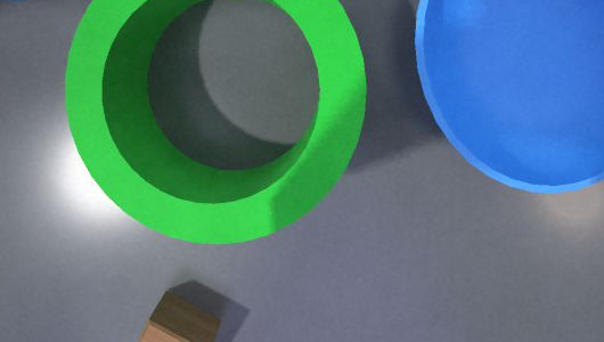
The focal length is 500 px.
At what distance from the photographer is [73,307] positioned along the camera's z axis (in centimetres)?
24.0

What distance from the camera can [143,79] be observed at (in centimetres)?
20.4

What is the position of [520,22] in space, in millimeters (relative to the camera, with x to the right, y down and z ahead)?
(93, -64, 193)

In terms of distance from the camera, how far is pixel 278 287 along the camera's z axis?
231 millimetres

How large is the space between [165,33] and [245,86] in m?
0.042

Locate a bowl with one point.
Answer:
(545, 46)

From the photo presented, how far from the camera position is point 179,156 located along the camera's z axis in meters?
0.211

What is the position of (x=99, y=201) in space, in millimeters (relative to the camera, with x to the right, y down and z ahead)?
(-96, 14, 224)

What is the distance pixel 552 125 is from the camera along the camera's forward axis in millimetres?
199

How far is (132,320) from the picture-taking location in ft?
0.786

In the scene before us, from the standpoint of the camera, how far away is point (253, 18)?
0.663 ft

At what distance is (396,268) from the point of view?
0.226 metres
